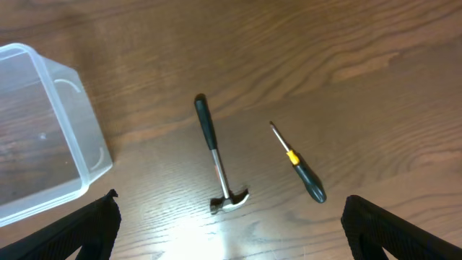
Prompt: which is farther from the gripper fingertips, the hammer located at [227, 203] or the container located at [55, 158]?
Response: The container

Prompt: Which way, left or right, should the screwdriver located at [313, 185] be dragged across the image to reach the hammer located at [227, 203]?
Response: Left

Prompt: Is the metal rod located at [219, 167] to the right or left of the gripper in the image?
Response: Left

